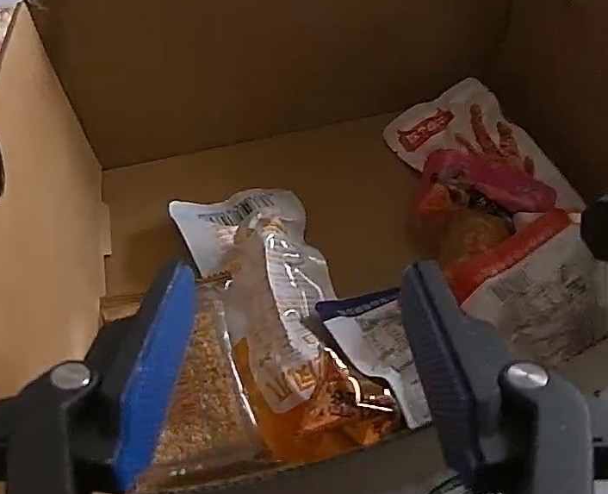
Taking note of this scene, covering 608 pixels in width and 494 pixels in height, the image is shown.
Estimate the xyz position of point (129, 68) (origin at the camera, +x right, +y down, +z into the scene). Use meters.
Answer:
(-0.096, -0.094, 0.265)

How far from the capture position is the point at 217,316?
23.0 cm

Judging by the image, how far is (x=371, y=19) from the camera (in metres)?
0.287

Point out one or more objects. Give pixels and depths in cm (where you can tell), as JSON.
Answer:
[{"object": "open cardboard box", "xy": [271, 32], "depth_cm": 27.5}, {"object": "clear grain-filled packet", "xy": [200, 375]}, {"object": "white pouch", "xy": [238, 219], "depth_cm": 27.5}, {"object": "orange snack packet", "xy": [313, 384], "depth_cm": 20.9}, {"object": "pink wrapper", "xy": [487, 182], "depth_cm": 27.4}]

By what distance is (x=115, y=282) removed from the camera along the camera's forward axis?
10.38 inches

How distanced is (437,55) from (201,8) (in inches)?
6.20

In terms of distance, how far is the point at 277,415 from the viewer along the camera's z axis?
0.672 feet

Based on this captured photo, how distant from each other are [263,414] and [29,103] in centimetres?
16.3

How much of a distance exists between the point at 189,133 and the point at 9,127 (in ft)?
0.475

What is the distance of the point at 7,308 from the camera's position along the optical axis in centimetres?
14.4

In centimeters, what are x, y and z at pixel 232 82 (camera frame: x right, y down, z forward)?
(-4.1, -9.4, 29.3)

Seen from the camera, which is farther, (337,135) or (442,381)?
(337,135)

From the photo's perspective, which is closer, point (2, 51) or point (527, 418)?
point (527, 418)

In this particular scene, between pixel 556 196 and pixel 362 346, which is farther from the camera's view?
pixel 556 196

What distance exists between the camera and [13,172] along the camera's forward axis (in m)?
0.172

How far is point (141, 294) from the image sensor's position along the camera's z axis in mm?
251

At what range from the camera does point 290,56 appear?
29.1 centimetres

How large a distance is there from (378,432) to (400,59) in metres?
0.224
